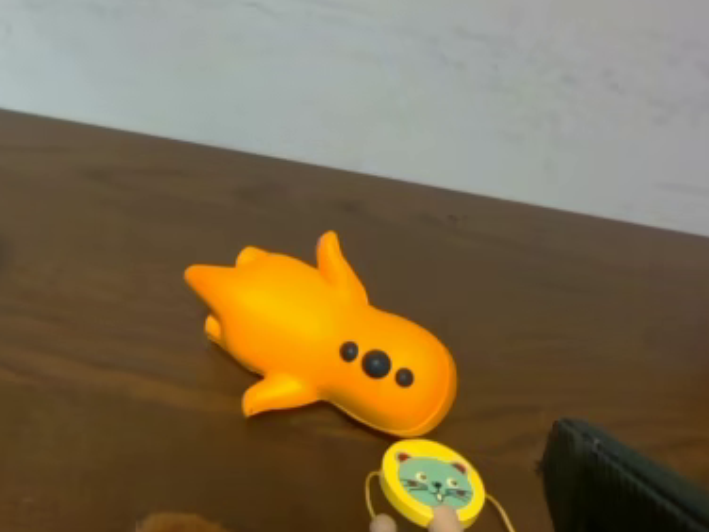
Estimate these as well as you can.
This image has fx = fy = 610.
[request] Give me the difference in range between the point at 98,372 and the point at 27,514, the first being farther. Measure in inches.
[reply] How much farther the point at 98,372 is than the point at 27,514 from the camera: 2.9 in.
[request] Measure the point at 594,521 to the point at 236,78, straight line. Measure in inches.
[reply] As the crow flies, the point at 594,521 to the point at 236,78 is 21.3 in.
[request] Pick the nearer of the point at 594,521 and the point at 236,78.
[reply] Of the point at 594,521 and the point at 236,78, nearest the camera position is the point at 594,521.
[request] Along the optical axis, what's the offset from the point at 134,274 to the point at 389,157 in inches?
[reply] Relative to the point at 134,274, the point at 389,157 is further back by 9.1 in.
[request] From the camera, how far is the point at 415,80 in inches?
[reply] The camera is separated from the point at 415,80 by 23.2 in.
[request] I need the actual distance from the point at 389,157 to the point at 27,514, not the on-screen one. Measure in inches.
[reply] The distance from the point at 389,157 to the point at 27,514 is 18.6 in.
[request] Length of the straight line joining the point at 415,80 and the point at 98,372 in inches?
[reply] The Euclidean distance from the point at 415,80 to the point at 98,372 measures 16.1 in.
